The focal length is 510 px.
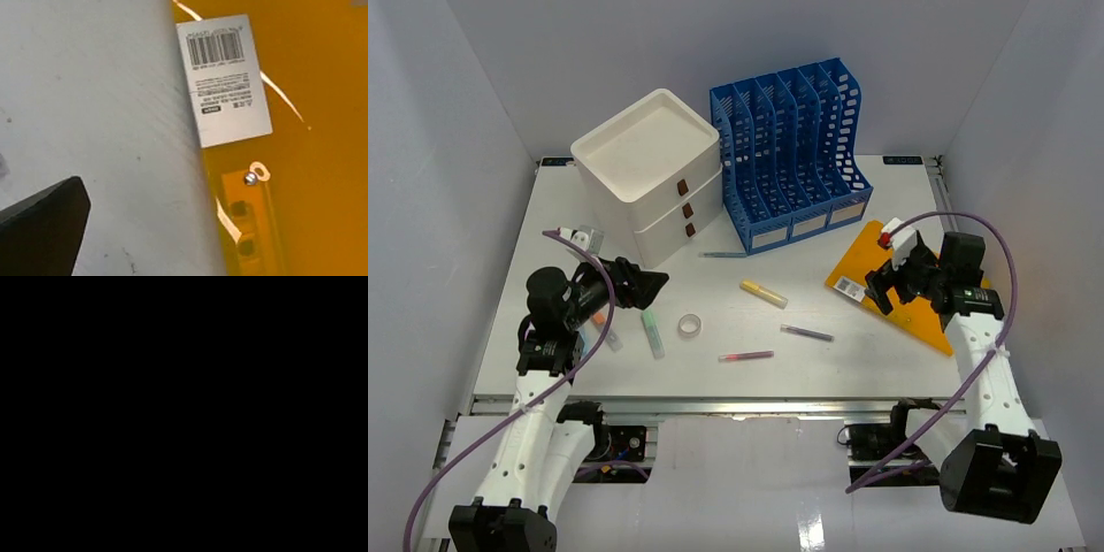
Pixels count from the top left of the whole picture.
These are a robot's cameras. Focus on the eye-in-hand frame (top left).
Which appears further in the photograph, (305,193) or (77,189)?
(305,193)

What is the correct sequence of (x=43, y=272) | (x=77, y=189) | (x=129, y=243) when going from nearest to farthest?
1. (x=43, y=272)
2. (x=77, y=189)
3. (x=129, y=243)

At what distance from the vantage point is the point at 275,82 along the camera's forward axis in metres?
0.30

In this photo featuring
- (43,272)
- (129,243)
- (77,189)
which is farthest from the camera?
(129,243)

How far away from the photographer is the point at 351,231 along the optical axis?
299 mm

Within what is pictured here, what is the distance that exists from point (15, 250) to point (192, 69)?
19.6 cm

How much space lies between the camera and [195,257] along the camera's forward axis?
0.29m

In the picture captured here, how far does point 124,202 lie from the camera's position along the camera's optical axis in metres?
0.29

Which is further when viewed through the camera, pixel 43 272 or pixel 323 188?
pixel 323 188

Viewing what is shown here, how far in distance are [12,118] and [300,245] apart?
0.585 ft

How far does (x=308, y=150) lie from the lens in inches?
11.78

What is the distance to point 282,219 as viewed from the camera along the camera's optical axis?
29.5 centimetres

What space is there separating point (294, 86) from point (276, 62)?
0.70 inches

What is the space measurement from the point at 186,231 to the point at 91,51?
0.12 m

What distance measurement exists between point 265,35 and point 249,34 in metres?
0.01

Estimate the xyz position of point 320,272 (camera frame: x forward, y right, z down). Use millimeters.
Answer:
(296, 81, 80)

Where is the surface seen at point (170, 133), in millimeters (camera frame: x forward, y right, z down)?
(297, -7, -3)

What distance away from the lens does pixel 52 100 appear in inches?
11.58

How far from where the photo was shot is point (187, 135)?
0.977ft

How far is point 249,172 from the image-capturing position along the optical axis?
0.29 m

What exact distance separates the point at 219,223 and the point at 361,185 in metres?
0.09

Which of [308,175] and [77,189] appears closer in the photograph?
[77,189]

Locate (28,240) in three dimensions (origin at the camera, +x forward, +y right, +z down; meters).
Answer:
(0.119, -0.034, 0.023)
